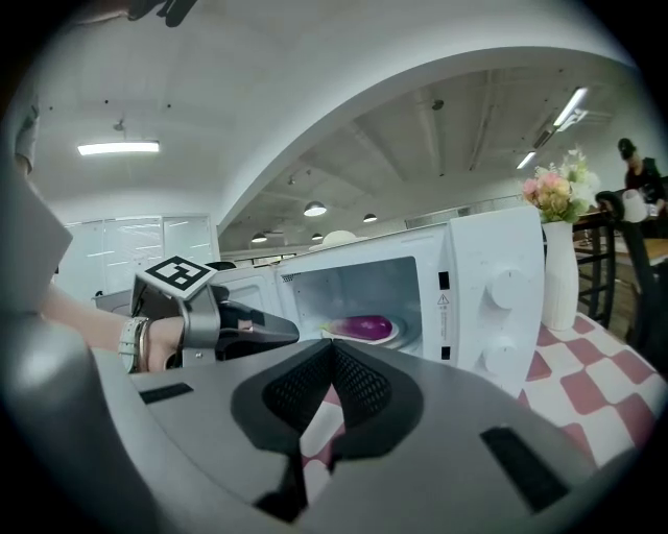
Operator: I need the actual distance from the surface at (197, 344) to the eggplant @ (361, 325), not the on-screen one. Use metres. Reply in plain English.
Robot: The real-world distance between the surface at (197, 344) and the eggplant @ (361, 325) is approximately 0.273 meters.
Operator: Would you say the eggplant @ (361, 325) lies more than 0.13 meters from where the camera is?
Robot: yes
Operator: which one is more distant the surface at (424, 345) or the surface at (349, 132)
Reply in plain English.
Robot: Of the surface at (424, 345) and the surface at (349, 132), the one sitting further away is the surface at (349, 132).
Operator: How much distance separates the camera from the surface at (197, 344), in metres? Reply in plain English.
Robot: Seen from the camera, the surface at (197, 344) lies at a depth of 0.094 meters.
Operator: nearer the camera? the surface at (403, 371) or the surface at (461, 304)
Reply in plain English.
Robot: In the depth comparison of the surface at (403, 371) and the surface at (461, 304), the closer one is the surface at (403, 371).
